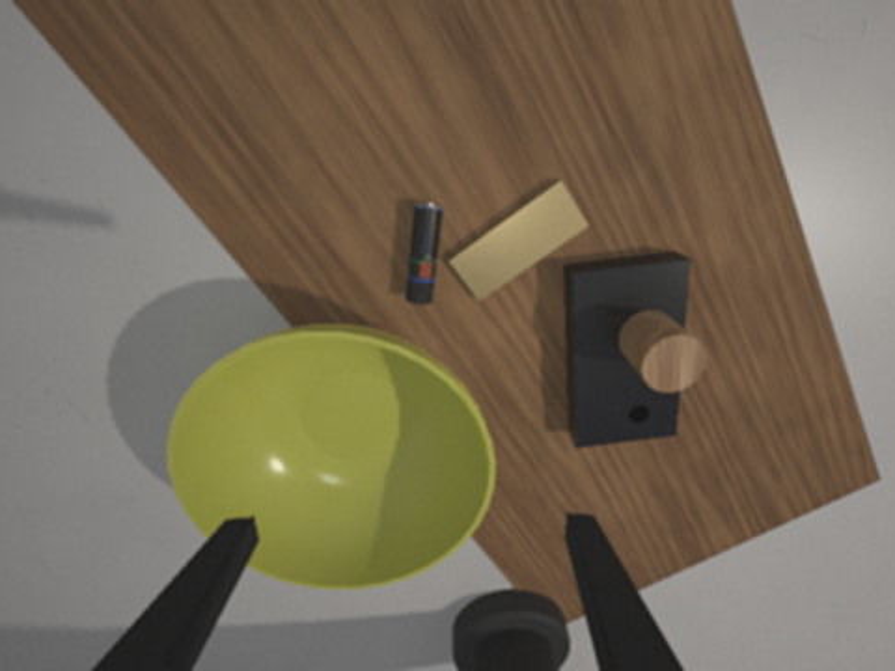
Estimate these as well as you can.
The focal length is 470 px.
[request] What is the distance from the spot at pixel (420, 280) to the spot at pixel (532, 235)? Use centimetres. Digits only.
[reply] 6
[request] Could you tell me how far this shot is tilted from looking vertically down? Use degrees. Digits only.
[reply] 23
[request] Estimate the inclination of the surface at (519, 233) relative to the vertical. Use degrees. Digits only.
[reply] 90
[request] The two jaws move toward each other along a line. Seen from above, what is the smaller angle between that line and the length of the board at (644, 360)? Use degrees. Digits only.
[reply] 84
